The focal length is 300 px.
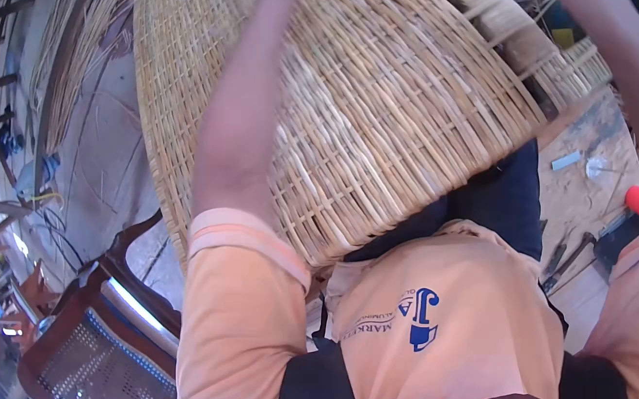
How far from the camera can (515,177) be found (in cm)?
37.3

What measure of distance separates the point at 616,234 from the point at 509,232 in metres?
0.460

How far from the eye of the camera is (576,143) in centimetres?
40.9

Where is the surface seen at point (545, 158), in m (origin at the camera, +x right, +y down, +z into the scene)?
(0.426, -0.072, 0.444)

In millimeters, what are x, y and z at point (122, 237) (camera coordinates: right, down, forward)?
(-592, 122, 743)

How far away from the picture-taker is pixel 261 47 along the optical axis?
0.271 m

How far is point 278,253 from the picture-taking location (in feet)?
0.867

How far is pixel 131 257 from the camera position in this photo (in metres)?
1.297

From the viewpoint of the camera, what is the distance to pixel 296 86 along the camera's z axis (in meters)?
0.352

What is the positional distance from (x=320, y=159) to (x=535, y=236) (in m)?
0.361

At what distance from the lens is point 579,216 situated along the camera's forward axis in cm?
47.1

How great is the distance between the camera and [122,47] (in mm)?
773

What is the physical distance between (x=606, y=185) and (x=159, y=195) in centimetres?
86.8

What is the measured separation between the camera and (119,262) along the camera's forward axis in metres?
0.696

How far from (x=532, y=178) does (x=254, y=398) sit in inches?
18.16

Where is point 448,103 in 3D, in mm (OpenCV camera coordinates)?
(130, -98, 273)
